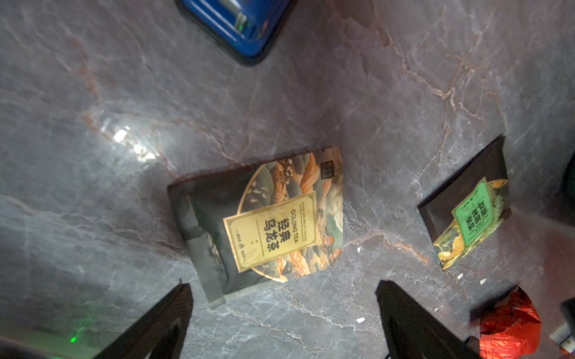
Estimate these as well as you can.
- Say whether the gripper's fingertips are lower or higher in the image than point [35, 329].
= Higher.
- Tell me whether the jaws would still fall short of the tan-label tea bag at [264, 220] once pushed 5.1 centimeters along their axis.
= No.
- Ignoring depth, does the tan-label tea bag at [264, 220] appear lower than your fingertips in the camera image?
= No.
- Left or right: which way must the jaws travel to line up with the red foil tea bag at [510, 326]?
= right
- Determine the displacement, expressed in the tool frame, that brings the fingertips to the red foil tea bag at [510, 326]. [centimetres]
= 24.9 to the right; 14.9 down; 6.7 forward
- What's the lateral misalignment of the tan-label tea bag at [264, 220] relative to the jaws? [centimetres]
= 1.1 to the left
